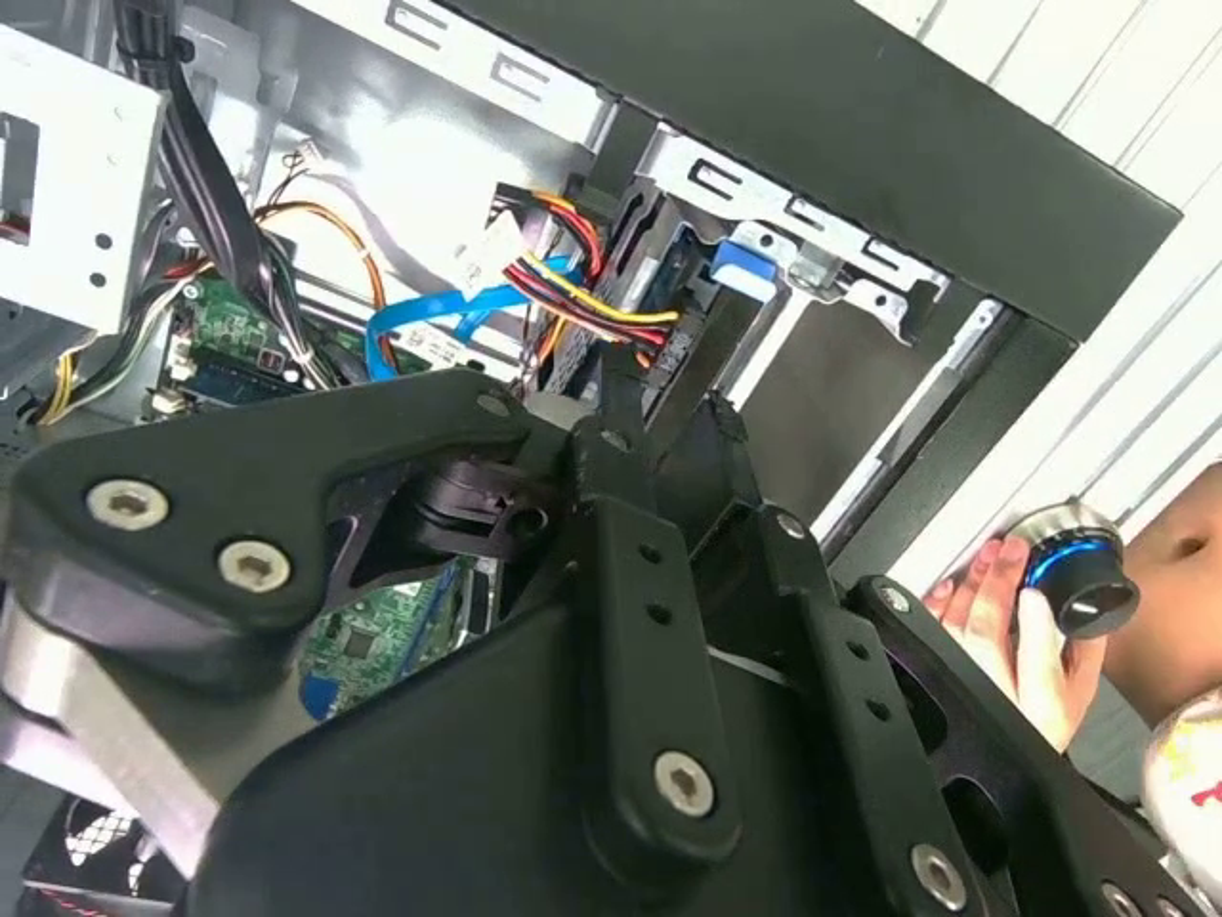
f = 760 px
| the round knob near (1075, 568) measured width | 5.5 centimetres. |
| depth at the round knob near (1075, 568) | 41.5 centimetres. |
